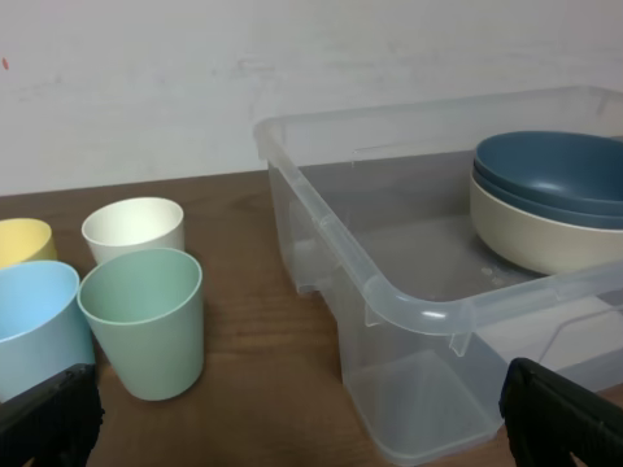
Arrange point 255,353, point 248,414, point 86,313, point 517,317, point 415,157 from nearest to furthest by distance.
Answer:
point 517,317, point 86,313, point 248,414, point 255,353, point 415,157

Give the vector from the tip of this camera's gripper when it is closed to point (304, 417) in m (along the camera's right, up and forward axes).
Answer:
(0.000, -0.087, 0.181)

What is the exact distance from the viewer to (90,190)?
0.570 m

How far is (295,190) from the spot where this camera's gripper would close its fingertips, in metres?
0.167

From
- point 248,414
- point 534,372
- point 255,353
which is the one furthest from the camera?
point 255,353

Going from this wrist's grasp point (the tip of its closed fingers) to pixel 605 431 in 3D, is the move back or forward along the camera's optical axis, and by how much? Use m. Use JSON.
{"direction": "back", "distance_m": 0.032}

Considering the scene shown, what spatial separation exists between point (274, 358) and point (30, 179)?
46.1 centimetres

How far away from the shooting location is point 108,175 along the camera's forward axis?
1.887 ft

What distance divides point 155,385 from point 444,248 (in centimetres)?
30.1

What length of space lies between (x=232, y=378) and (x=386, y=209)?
9.42 inches

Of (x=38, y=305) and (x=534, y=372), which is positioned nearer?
(x=534, y=372)

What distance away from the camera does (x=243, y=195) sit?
1.823 ft

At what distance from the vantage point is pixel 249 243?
1.498ft

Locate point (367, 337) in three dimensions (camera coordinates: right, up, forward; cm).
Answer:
(2.8, -5.3, 21.6)

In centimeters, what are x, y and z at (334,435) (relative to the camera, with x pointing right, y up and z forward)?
(1.4, -12.7, 26.5)

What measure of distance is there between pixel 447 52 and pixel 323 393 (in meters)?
0.491

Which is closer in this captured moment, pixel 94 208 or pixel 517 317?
pixel 517 317

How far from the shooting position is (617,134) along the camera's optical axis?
0.430 m

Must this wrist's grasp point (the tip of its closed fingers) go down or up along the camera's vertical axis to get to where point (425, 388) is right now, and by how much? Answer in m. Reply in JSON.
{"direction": "down", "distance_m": 0.040}

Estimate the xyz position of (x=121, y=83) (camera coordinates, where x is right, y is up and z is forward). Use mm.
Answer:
(-240, 189, 518)

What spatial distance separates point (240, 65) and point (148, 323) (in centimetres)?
40.2

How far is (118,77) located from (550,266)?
51.9cm

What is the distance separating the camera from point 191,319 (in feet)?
0.860

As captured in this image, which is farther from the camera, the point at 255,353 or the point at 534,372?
the point at 255,353

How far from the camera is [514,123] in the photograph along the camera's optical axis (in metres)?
0.456

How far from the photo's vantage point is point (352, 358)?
26.1 cm

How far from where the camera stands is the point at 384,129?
40.5 cm
